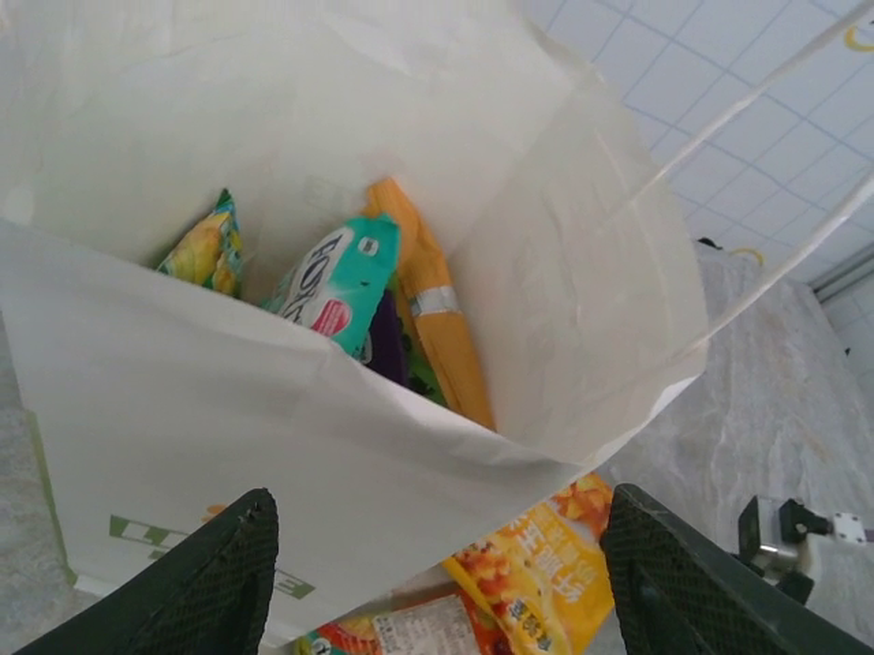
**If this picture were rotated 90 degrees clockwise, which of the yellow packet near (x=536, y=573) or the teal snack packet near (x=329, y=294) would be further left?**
the yellow packet

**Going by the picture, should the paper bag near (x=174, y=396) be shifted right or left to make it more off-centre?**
left

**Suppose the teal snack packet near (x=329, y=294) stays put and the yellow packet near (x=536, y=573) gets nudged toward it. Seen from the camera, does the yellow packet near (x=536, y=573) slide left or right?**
left

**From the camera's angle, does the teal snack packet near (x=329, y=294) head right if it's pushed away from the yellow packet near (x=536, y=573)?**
no

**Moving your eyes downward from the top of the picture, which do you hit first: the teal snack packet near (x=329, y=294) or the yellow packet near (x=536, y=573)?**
the teal snack packet

